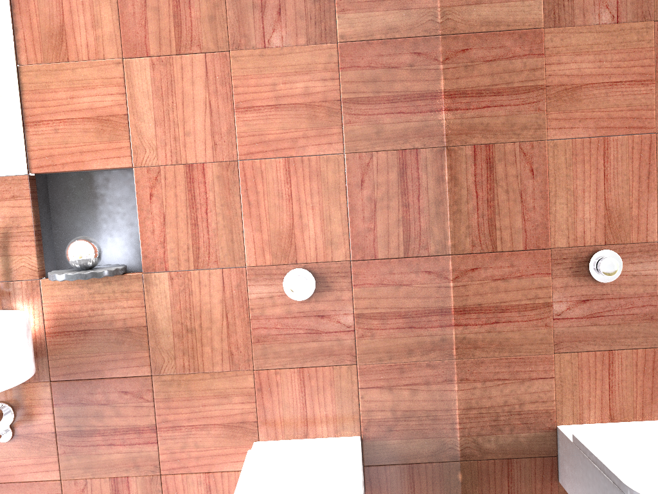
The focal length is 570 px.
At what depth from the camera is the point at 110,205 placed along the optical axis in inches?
71.9

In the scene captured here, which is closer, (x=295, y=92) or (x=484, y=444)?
(x=484, y=444)

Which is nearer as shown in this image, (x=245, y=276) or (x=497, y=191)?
(x=497, y=191)

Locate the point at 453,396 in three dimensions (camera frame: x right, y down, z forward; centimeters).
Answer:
(38, 45, 173)

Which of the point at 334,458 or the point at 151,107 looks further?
the point at 151,107

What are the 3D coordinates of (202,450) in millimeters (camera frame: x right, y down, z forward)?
(-392, 631, 1768)

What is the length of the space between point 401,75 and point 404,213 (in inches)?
15.7

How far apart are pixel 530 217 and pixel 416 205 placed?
0.73 meters

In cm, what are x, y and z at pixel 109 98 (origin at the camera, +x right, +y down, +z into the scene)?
(-65, -44, 169)

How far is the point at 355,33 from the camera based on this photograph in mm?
1643

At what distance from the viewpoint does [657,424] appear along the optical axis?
23.5 inches

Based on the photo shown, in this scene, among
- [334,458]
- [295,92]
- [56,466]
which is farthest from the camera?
[56,466]

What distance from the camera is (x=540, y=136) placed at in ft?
2.90

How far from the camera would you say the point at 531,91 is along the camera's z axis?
2.99 feet

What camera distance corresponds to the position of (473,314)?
56.5 inches

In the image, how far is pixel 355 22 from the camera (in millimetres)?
1641

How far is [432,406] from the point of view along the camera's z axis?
5.68ft

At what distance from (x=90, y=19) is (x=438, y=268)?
126 centimetres

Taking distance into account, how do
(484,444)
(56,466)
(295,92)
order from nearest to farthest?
(484,444), (295,92), (56,466)

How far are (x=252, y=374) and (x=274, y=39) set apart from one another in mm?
1000

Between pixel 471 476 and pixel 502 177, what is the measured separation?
91 centimetres

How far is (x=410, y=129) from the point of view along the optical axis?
166cm

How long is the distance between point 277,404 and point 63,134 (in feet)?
3.39
